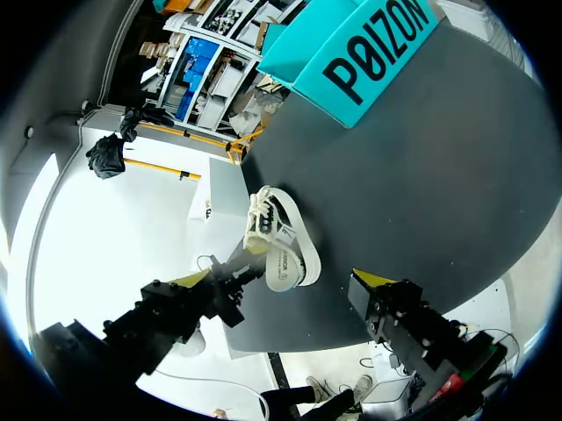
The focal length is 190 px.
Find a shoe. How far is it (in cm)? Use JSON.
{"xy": [276, 230], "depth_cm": 34.0}
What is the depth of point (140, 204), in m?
1.38
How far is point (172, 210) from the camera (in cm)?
156.8
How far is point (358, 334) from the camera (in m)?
0.23
